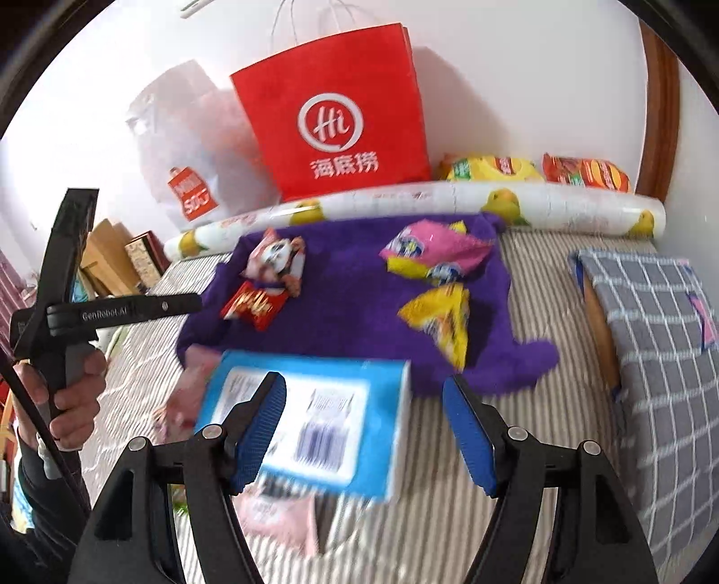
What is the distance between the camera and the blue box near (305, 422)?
16.0 centimeters
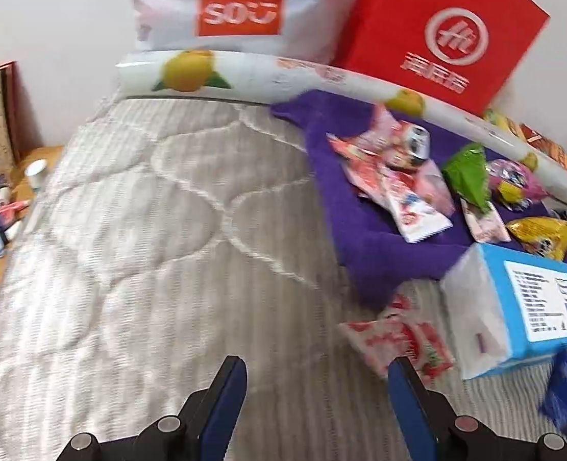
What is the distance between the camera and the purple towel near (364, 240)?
19.2 centimeters
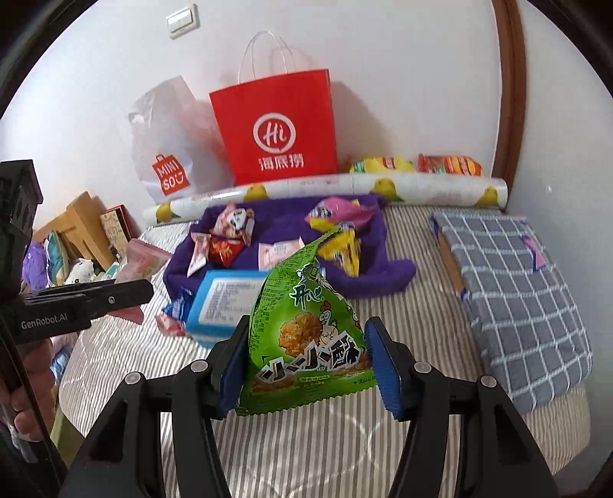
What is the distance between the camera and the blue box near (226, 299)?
25.3 centimeters
